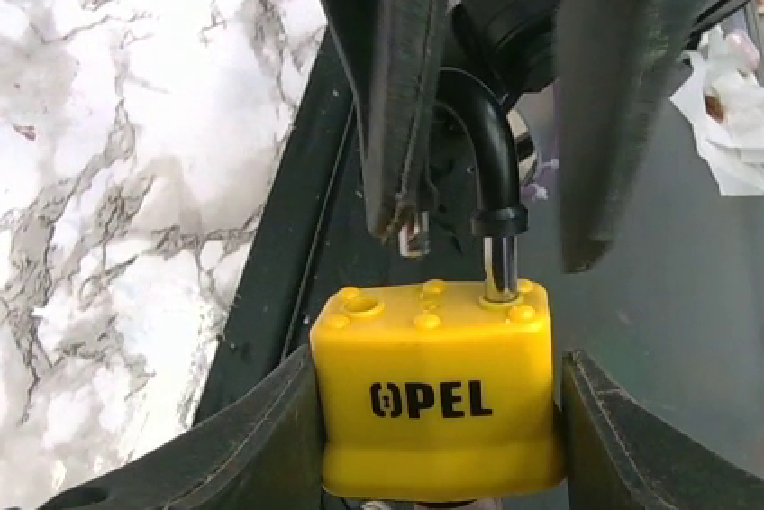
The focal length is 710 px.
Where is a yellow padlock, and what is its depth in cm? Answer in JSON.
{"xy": [435, 373], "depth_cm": 12.3}
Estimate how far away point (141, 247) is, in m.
0.319
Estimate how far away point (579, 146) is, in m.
0.128
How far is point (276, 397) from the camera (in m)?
0.112
